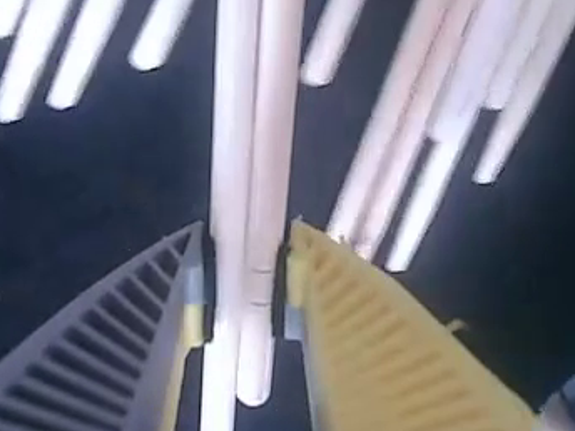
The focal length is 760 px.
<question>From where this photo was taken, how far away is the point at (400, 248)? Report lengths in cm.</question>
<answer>18.4 centimetres</answer>
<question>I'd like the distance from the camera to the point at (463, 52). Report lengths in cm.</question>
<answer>15.2 centimetres</answer>
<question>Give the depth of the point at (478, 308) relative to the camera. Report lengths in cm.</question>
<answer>20.1 centimetres</answer>
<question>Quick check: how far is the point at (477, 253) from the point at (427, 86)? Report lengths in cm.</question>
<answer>5.2 centimetres</answer>
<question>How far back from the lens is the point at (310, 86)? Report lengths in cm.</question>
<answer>15.8 centimetres</answer>
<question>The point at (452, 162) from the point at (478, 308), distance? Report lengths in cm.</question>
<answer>4.8 centimetres</answer>
